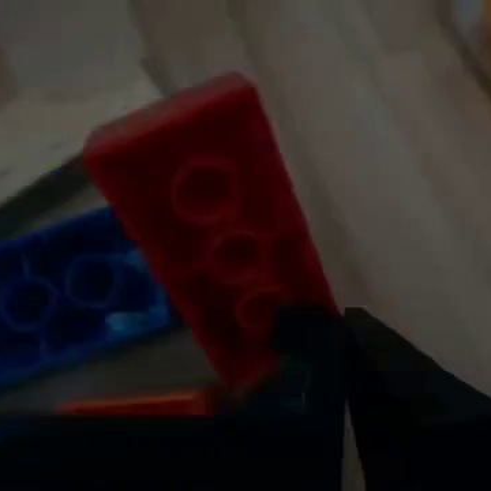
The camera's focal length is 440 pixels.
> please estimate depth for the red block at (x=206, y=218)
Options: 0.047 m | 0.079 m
0.079 m
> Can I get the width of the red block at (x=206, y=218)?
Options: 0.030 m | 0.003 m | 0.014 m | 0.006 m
0.030 m
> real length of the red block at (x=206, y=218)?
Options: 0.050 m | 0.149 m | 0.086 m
0.050 m
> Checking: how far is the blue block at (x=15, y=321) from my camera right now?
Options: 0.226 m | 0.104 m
0.104 m
